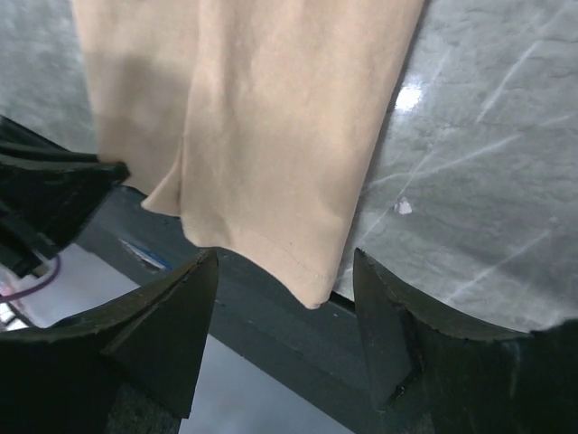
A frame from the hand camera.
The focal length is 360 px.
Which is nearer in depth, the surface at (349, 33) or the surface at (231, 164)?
surface at (349, 33)
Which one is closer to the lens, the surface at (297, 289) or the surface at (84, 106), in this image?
surface at (297, 289)
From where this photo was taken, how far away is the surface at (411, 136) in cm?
15.1
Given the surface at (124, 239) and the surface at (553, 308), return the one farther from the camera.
surface at (124, 239)
